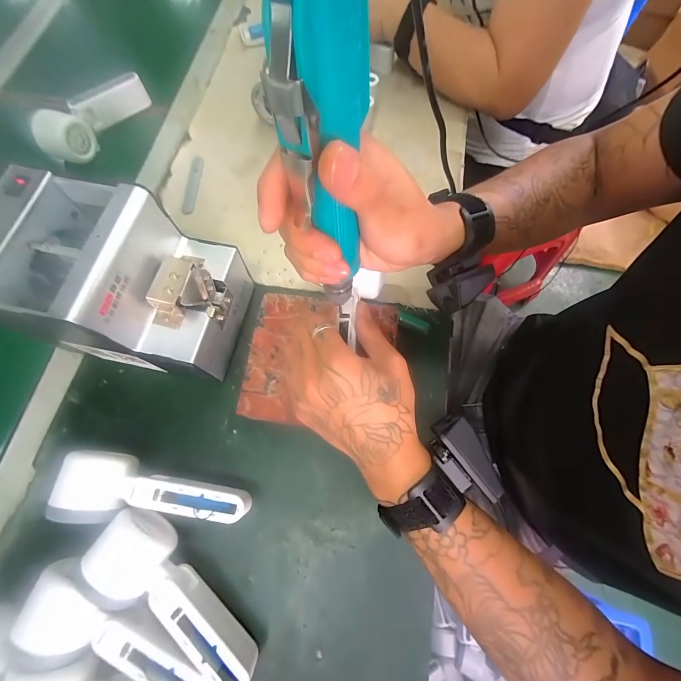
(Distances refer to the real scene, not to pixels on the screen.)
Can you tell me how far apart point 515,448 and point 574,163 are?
0.947 feet

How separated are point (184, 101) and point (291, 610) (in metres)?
0.661

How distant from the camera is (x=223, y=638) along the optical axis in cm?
25.2

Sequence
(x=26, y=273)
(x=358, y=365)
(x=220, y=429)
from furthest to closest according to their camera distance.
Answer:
(x=220, y=429) → (x=26, y=273) → (x=358, y=365)

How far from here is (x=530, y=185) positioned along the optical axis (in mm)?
286

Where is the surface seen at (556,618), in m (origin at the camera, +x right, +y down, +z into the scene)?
(0.143, 0.184, 0.215)

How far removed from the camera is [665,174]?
0.250 metres

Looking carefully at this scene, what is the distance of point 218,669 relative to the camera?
244mm

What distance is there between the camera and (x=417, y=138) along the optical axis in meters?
0.458

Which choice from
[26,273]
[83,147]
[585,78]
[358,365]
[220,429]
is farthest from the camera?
[585,78]

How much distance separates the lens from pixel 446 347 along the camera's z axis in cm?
36.5

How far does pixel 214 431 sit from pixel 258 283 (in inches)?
6.96

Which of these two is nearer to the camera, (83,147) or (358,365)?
(358,365)

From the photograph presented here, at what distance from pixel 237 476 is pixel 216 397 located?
8.4cm

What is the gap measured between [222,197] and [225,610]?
0.458m

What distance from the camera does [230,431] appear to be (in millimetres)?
340

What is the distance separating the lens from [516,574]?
22.5 centimetres

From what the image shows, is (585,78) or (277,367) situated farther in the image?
(585,78)

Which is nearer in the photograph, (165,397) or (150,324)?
(150,324)

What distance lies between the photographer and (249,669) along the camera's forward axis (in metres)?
0.247

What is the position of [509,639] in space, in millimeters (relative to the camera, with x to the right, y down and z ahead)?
(112, 199, 215)

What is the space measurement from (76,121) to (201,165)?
15.8cm

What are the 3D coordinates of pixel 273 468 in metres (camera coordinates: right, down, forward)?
(-0.068, 0.129, 0.328)
